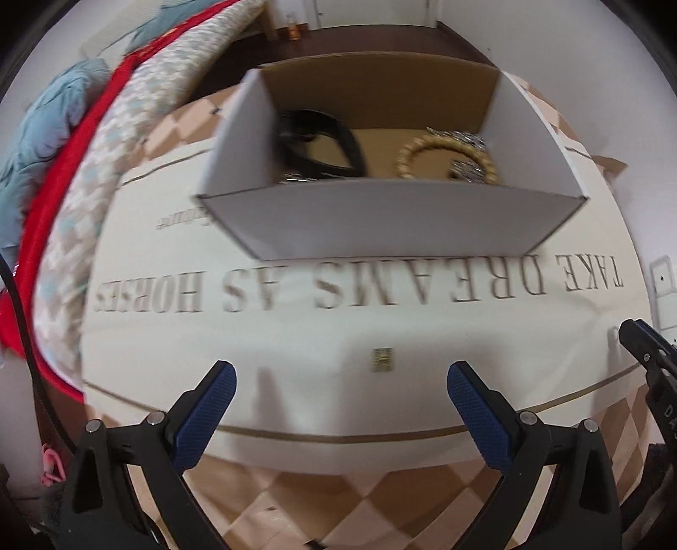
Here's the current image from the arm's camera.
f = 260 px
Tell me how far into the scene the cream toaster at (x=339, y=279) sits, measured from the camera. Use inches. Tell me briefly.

I don't see a cream toaster.

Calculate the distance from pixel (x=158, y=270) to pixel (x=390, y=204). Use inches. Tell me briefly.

Just about 7.0 in.

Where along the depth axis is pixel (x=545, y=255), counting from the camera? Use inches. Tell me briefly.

5.5 in or so.

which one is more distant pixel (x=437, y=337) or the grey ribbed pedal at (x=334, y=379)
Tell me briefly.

No grey ribbed pedal in view, so I can't say.

